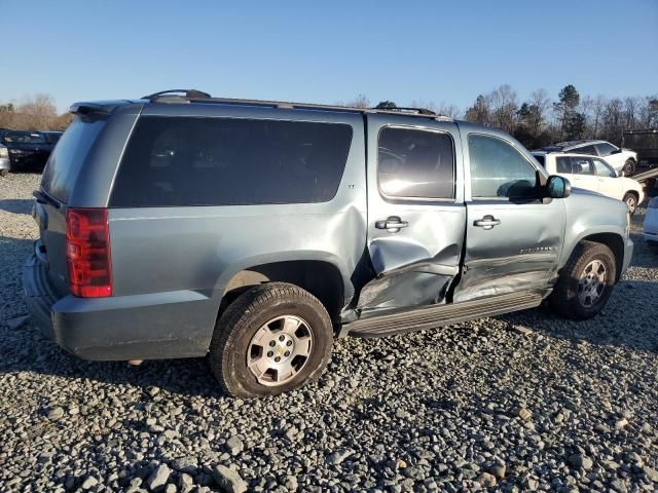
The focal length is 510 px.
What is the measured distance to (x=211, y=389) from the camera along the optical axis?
354 cm

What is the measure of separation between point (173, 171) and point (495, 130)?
9.22ft

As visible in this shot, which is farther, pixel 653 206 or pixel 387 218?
pixel 653 206

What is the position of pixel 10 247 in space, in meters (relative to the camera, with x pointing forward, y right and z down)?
(7.45, -4.65, 0.01)

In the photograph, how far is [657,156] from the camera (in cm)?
2156

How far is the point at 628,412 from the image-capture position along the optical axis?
3.45 m

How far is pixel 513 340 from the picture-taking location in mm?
4652

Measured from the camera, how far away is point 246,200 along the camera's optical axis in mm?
3217

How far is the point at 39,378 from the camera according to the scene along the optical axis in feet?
11.9

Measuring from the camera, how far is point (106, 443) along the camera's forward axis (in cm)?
289

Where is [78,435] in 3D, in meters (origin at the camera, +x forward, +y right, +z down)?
(2.96, -1.45, 1.10)

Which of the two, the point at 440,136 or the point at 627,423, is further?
the point at 440,136

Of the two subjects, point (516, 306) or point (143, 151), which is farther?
point (516, 306)

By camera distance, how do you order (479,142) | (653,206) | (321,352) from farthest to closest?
(653,206)
(479,142)
(321,352)

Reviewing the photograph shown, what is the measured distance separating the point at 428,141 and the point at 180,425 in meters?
2.74

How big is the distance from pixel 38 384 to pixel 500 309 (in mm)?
3699

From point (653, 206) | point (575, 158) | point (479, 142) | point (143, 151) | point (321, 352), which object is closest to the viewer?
point (143, 151)

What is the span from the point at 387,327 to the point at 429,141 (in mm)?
1506

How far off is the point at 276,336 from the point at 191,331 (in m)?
0.56

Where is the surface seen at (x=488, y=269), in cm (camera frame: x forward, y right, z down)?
(434, 136, 20)

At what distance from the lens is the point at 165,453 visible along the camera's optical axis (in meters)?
2.82

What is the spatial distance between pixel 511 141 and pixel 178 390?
344cm

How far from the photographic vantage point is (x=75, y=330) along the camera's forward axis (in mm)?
2881
